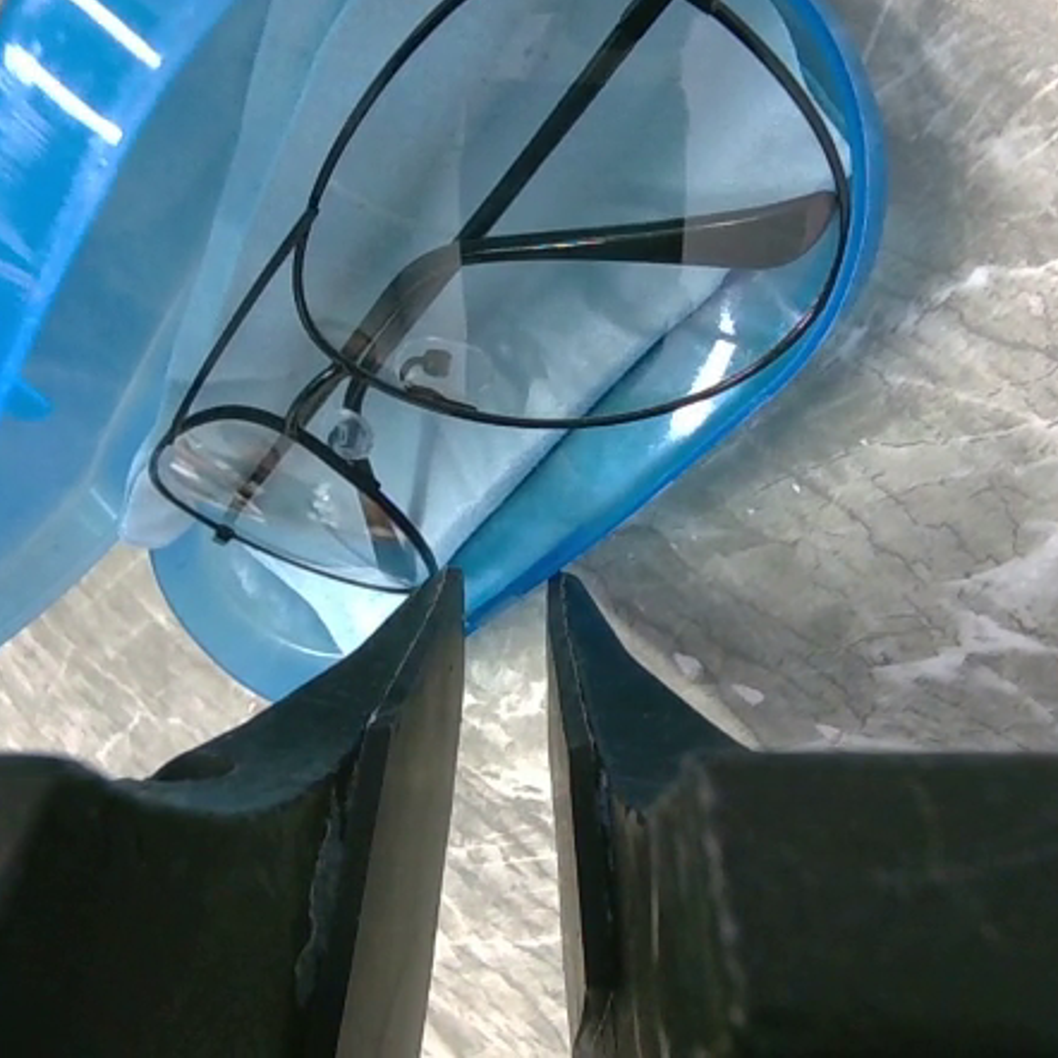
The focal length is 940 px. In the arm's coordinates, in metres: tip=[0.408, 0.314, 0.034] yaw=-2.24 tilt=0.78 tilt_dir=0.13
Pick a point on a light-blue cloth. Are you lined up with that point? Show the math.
Light-blue cloth: at (692, 130)
Going straight down, the gripper lands at: (524, 581)
Error right in the image ≈ 0.027 m
Error up in the image ≈ 0.070 m
Image right, in the arm's axes = (cos(yaw), sin(yaw)) = (cos(-2.24), sin(-2.24)) = (-0.620, -0.784)
Image up, in the arm's axes = (-sin(yaw), cos(yaw)) = (0.784, -0.620)
Move = error right × image right + error up × image up = 0.027 × (-0.620, -0.784) + 0.070 × (0.784, -0.620) = (0.038, -0.065) m
New position = tip + move = (0.408, 0.314) + (0.038, -0.065) = (0.446, 0.249) m
Distance to move = √(0.038² + (-0.065)²) = 0.075 m
Lined up (within 0.02 m)? 0.075 ≥ 0.02, so no
